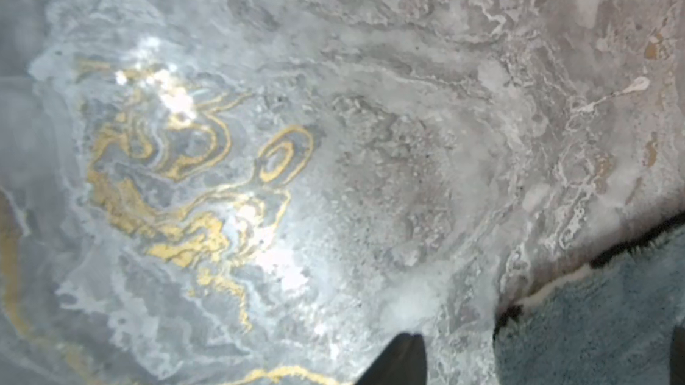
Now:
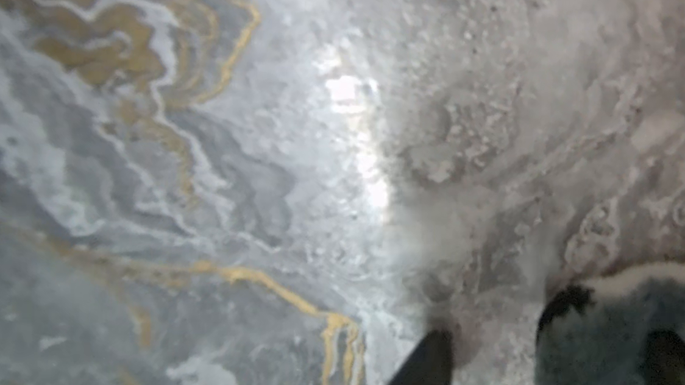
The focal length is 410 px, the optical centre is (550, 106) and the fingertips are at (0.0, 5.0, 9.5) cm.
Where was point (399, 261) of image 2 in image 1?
[393, 327]
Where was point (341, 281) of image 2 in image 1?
[355, 355]
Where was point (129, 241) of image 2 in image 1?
[201, 371]
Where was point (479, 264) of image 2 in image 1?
[447, 313]
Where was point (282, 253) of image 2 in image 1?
[312, 347]
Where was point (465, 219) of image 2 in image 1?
[432, 285]
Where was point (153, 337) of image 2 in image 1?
out of view
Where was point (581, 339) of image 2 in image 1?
[517, 335]
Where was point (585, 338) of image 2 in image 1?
[520, 334]
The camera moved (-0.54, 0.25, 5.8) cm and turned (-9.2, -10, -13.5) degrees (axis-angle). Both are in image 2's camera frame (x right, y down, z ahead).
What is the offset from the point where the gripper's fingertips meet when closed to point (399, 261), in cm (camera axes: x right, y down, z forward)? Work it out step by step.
Match in image 1: (393, 327)
Lens distortion: small, but non-square pixels can throw off triangulation
Depth ≈ 8.3 cm
Right of the camera ≈ -3.1 cm
Down from the camera ≈ 2.9 cm
From the fingertips = (right, down, depth) - fingertips = (-3.1, 2.9, 8.3) - (0.0, 5.0, 9.5) = (-3.1, -2.1, -1.2) cm
Would closing now pinch that exact spot? no
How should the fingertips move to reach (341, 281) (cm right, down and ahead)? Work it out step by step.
Match in image 1: (355, 355)
Lens distortion: small
With the camera's turn undone = (355, 355) rotated by (9.2, 10, 13.5) degrees = (409, 223)
Shift in x = 409 - 341 = 68 px
Pixels from centre = 409 - 550 = -141 px
Depth = (focal length × move right - pixels from centre × move ahead) / shift = (410 × (-0.54) - (-141) × 5.8) / 68 = (-221.4 - (-817.8)) / 68 = 596.4 / 68 = 8.8 cm
Right of the camera ≈ -4.5 cm
Down from the camera ≈ 3.5 cm
From the fingertips = (right, down, depth) - fingertips = (-4.5, 3.5, 8.8) - (0.0, 5.0, 9.5) = (-4.5, -1.5, -0.7) cm
Would closing now pinch that exact spot? maybe
